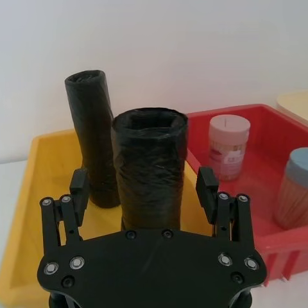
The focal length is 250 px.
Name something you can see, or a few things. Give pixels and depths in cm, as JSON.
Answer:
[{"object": "bag", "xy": [148, 161], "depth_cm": 13.6}, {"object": "yellow bin", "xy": [27, 212], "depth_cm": 21.8}]

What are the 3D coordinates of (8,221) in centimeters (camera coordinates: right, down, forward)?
(-18.2, 8.4, 30.2)

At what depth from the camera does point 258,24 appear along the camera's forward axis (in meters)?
0.42

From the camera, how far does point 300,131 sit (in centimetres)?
34.2

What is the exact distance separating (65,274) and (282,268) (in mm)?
193

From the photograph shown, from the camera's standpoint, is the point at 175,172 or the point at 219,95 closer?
the point at 175,172

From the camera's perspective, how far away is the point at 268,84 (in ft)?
1.60

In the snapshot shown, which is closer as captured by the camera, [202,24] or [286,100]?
[202,24]

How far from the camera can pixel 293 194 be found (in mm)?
265

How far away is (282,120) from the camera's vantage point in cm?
37.3

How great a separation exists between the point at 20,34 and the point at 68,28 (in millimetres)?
66

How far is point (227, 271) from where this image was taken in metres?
0.10

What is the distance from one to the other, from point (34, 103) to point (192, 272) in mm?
362

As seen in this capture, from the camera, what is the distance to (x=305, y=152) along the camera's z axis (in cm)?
26.7

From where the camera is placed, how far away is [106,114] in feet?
0.85

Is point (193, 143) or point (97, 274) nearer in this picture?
point (97, 274)

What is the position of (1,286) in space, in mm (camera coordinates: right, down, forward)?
(-99, 86, 156)

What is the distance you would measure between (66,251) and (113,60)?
1.101 ft
